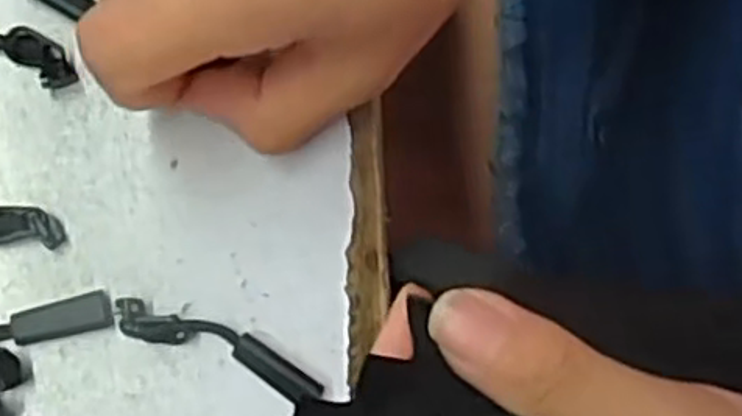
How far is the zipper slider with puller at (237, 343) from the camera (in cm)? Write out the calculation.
Endpoints: (115, 306), (324, 390)
Real size ~ 5.6 cm
Size in the image = sqrt((324 - 115)**2 + (390 - 306)**2) = 225 px
Focal length ~ 950 px
Distance = focal length * real size / size in the image = 950 * 5.6 / 225 = 23.6 cm
